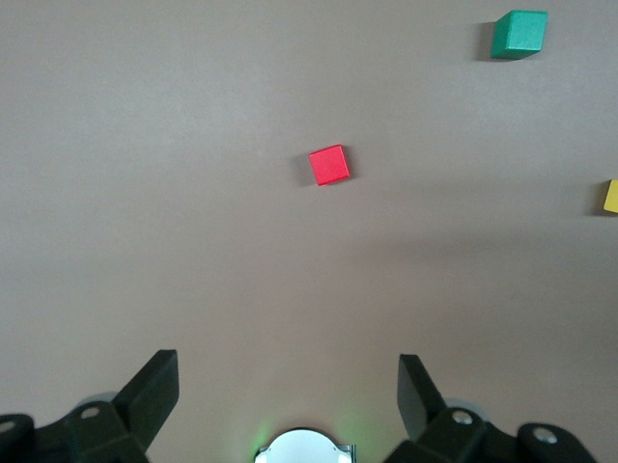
The width of the red block seen at (326,161) is 48 mm.
A straight line from the green cube seen at (519,29) to the red block seen at (326,161) would be 314 mm long.
The red block seen at (326,161) is at a depth of 553 mm.
